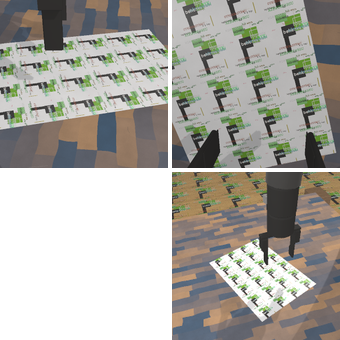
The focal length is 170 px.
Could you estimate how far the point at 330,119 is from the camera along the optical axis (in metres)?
0.226

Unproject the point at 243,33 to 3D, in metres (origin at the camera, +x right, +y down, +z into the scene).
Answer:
(-0.014, -0.061, 0.213)

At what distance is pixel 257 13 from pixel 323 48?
3.49 inches

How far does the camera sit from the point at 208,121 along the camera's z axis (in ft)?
0.813

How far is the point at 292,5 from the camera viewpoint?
19.9cm

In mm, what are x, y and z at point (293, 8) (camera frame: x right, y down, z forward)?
(44, -88, 199)

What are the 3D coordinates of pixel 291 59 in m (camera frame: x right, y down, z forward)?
(0.044, -0.030, 0.213)

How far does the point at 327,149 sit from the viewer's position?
23.6cm

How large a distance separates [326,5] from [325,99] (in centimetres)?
11.3

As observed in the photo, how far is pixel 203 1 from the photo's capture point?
0.690ft

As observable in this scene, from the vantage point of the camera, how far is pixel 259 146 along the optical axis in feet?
0.813

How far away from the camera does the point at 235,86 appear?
0.231m

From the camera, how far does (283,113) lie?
0.232 meters

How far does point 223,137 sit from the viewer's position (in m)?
0.251
